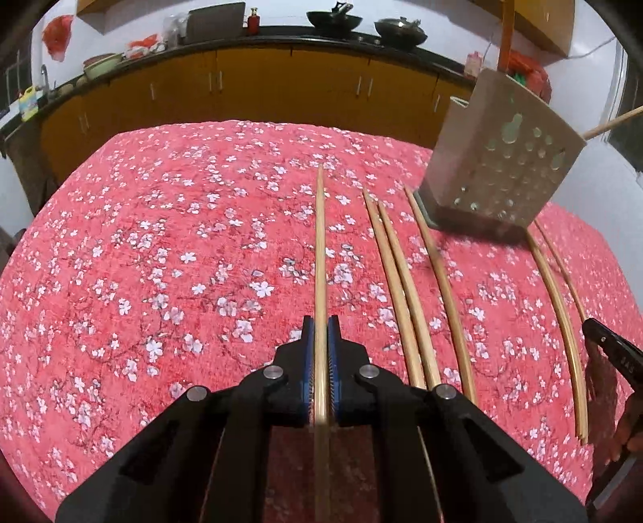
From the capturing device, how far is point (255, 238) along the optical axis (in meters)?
0.165

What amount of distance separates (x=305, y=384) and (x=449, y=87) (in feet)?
4.887

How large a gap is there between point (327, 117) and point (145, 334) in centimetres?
131.8

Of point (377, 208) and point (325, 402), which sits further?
point (377, 208)

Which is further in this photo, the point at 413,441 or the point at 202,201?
the point at 202,201

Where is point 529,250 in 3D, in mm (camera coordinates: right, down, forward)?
(238, -12, 208)

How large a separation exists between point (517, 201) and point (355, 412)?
0.221 metres

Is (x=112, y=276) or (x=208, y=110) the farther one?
(x=208, y=110)

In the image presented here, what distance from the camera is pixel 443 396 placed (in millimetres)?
63

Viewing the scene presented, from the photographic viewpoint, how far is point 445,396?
63 millimetres

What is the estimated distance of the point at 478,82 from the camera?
0.352 ft

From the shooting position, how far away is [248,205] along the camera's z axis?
0.186 meters

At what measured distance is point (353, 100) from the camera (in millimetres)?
1073

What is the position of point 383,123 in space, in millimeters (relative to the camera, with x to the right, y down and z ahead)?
(344, -749, 1174)

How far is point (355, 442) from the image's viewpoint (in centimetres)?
9.4

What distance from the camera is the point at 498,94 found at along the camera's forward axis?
0.099 meters

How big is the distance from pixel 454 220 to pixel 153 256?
9.46 inches

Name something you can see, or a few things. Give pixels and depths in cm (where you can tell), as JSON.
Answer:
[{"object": "orange handle", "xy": [507, 36]}, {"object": "red floral tablecloth", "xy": [160, 262], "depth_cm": 14.2}, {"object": "pale wooden chopstick", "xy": [320, 241], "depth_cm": 16.5}, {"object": "beige perforated utensil holder", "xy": [498, 160], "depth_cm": 14.0}]
